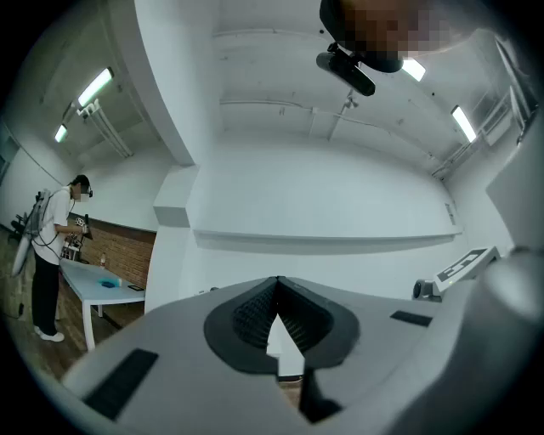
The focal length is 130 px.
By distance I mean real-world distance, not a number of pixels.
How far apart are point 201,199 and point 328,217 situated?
4.112ft

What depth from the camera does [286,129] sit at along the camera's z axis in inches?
64.28

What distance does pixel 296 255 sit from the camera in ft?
3.863

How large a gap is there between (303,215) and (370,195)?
3.102 feet

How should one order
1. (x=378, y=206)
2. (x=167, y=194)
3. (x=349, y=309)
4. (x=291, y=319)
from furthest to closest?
(x=378, y=206)
(x=167, y=194)
(x=291, y=319)
(x=349, y=309)

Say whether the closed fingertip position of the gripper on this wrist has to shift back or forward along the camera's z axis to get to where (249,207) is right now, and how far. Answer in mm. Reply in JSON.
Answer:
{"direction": "forward", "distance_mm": 1051}

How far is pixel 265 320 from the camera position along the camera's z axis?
0.279 feet

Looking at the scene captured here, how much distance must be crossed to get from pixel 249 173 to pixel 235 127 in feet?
3.034

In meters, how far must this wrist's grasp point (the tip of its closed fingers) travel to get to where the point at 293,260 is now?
1.123

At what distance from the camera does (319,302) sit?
2.58 inches

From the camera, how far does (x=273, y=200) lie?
47.68 inches

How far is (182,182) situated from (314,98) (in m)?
1.743

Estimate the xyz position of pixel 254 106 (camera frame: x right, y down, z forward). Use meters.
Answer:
(-0.237, -1.397, 1.335)

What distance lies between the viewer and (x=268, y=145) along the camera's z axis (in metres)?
1.541

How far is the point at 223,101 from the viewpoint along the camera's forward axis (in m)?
1.244

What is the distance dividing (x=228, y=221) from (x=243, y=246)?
280 millimetres

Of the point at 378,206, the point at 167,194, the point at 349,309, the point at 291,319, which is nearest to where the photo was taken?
the point at 349,309

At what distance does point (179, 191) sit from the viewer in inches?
39.21

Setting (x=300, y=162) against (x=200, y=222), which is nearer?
(x=200, y=222)

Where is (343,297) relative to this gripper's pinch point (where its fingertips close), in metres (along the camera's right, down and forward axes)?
(0.036, -0.003, -0.044)

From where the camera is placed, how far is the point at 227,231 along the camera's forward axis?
105.8cm

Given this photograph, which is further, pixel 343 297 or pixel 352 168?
pixel 352 168

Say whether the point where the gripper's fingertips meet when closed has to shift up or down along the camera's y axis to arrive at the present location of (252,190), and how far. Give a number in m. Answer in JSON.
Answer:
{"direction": "up", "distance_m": 0.304}

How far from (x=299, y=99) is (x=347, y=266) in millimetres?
1977

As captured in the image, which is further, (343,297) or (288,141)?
(288,141)

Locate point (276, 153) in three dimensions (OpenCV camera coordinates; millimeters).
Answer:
(42, -774, 1488)

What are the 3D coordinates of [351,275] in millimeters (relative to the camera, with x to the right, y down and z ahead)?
(788, 603, 1112)
